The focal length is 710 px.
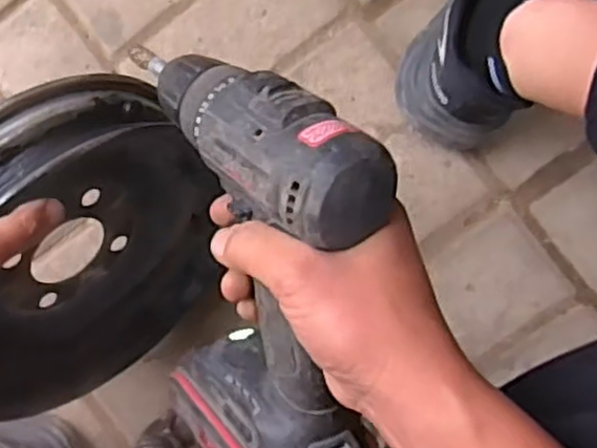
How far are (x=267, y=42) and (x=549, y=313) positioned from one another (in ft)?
1.07

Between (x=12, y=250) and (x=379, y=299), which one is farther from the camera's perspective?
(x=12, y=250)

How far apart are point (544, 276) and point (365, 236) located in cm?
40.3

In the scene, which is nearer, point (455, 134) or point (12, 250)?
point (12, 250)

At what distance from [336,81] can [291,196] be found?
14.46 inches

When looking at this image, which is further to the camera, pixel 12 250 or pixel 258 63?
pixel 258 63

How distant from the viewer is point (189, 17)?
61.9 cm

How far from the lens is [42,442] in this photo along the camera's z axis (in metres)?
0.61

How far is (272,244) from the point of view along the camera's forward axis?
12.28 inches

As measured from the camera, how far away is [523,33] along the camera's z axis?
0.53 metres

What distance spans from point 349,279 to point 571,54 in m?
0.28

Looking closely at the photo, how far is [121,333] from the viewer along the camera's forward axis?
0.59m

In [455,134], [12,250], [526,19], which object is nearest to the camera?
[12,250]

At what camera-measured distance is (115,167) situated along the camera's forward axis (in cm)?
49.3

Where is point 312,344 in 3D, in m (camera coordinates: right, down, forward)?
(0.003, 0.049, 0.307)

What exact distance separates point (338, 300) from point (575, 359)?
12.3 centimetres

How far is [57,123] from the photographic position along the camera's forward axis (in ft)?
1.39

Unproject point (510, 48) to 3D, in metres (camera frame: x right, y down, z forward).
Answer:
(0.140, -0.122, 0.537)

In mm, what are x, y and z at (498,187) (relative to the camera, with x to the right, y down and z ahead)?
(162, -33, 669)

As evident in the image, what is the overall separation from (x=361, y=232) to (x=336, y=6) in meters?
0.38

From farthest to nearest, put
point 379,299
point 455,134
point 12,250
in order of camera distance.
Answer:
point 455,134
point 12,250
point 379,299

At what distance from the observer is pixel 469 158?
660 millimetres

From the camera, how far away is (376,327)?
300 millimetres
